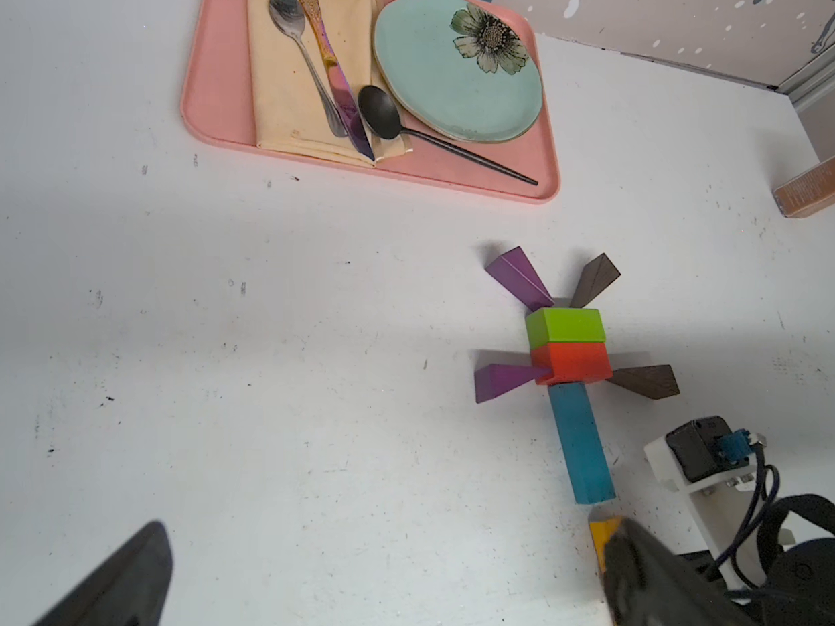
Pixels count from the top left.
- hand lateral shift for the green brick (inches; count right as positive): +5.9
- gripper approach offset of the green brick (inches): 10.9
